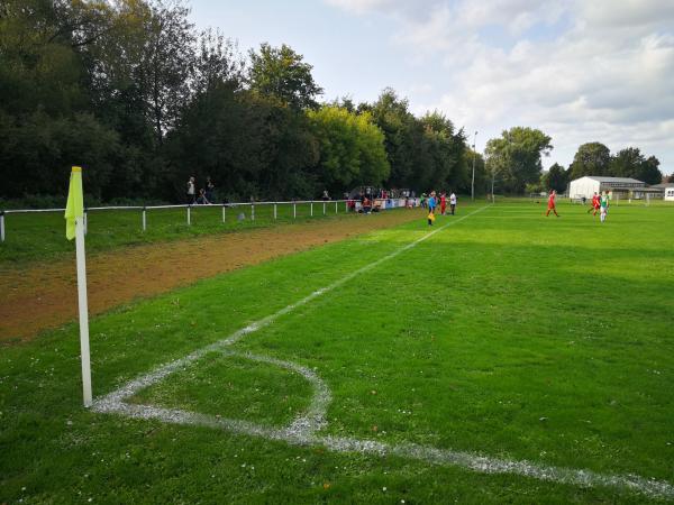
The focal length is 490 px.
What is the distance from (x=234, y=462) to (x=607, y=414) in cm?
328

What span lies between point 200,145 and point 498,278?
27023 millimetres

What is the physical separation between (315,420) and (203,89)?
3459 cm

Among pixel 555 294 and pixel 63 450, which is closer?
pixel 63 450

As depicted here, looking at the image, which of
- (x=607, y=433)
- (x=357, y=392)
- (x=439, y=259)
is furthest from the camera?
(x=439, y=259)

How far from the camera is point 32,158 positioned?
73.0ft

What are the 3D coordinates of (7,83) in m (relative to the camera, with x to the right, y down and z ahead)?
(-15.14, -7.76, 22.52)

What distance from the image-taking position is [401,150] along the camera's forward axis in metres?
68.2

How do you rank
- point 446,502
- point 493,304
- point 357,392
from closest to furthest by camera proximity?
point 446,502 → point 357,392 → point 493,304

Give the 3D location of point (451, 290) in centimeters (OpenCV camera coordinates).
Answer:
(231, 76, 995)

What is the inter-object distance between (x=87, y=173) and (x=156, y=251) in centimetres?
1231

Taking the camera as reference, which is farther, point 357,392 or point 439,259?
point 439,259

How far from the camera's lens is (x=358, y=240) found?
1930cm

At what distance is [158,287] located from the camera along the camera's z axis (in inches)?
397

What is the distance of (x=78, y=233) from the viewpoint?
452cm

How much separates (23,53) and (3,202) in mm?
8882

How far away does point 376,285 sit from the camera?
33.8ft

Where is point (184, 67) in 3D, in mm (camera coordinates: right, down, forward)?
(-10612, -12883, 34188)

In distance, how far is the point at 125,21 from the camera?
98.2ft

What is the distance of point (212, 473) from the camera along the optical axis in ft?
11.5

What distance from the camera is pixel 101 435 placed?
4.01m

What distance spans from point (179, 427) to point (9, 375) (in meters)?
2.40
